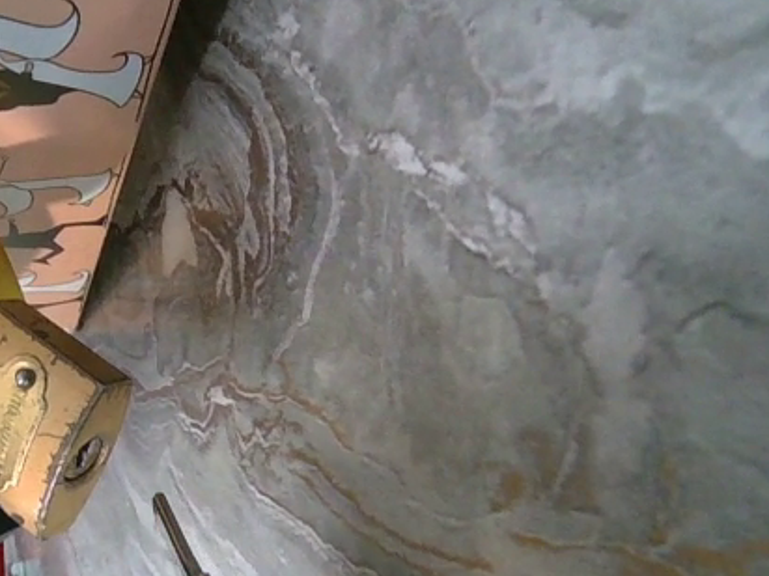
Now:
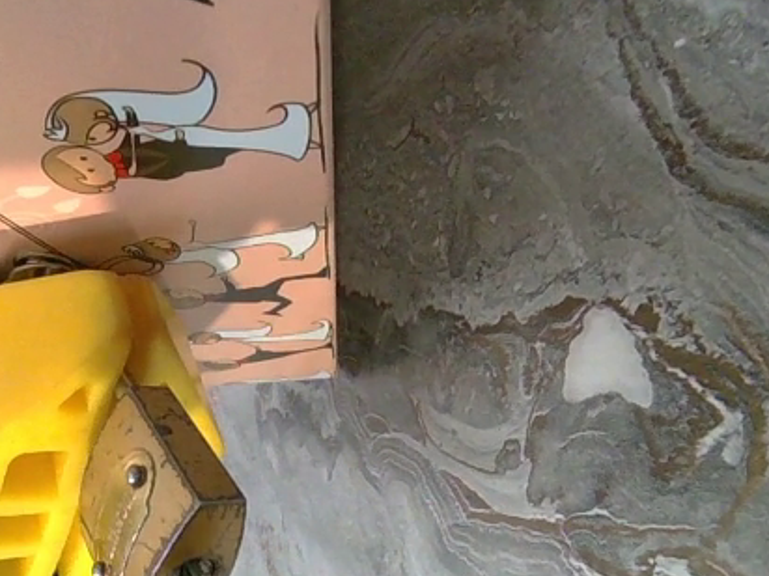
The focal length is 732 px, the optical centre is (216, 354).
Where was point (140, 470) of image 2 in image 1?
moved
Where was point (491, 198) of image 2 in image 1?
hidden
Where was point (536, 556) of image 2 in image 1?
[166, 419]
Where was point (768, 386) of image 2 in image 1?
[236, 225]
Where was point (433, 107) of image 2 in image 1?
hidden
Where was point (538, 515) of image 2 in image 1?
[163, 383]
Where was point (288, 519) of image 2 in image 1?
hidden
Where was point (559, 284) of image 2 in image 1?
[153, 177]
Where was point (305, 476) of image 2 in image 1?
hidden
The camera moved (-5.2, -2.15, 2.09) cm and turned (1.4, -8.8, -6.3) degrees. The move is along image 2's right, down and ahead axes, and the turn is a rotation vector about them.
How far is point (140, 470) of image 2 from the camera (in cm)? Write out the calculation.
In image 1: it moved, so can't triangulate
Estimated depth ≈ 10.4 cm
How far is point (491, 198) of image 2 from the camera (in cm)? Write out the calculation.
In image 1: hidden, so can't triangulate
Estimated depth ≈ 16.5 cm
